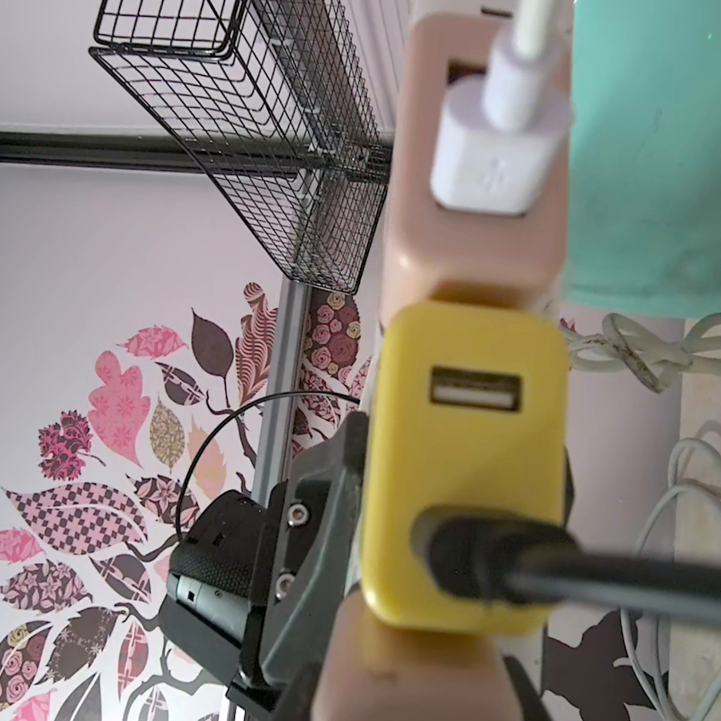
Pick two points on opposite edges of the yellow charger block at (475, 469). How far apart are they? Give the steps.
Actual span ~ 2.7 cm
Edge pixels: (367, 460), (564, 477)
Span in the image = sqrt((564 - 367)**2 + (477 - 460)**2) = 198 px
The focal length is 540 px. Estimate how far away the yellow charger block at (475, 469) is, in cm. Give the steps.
Distance from the camera = focal length * actual span / span in the image = 540 * 2.7 / 198 = 7.4 cm
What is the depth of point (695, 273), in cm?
31.4
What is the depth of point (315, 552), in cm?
13.5
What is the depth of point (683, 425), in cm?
52.6
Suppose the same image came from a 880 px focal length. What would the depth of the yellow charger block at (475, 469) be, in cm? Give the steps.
Distance from the camera = focal length * actual span / span in the image = 880 * 2.7 / 198 = 12.0 cm
